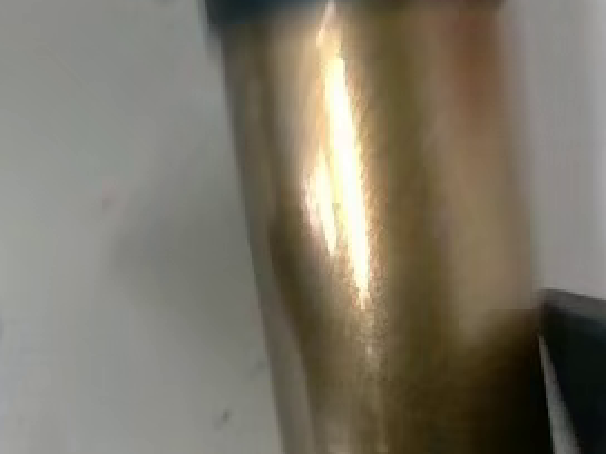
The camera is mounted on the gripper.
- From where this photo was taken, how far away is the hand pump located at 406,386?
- 0.087 m
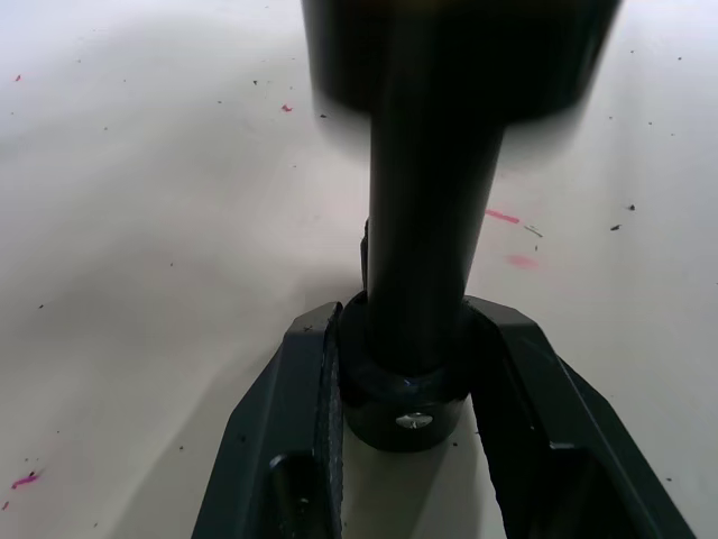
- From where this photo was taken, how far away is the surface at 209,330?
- 0.114 m
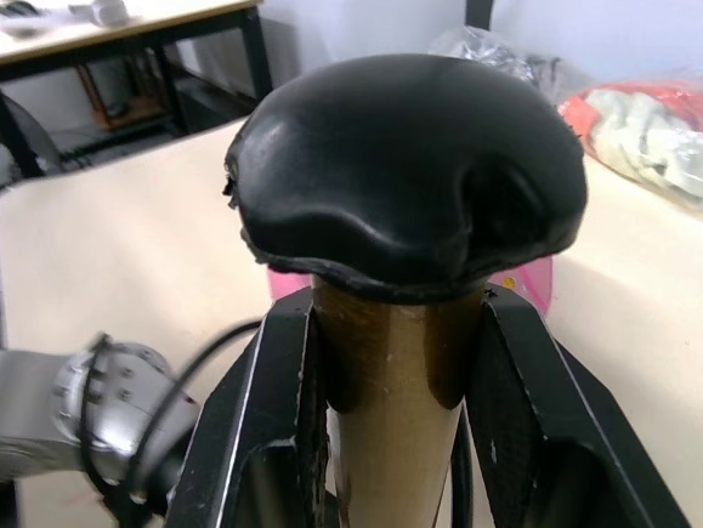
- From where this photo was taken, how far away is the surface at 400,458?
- 0.088 m
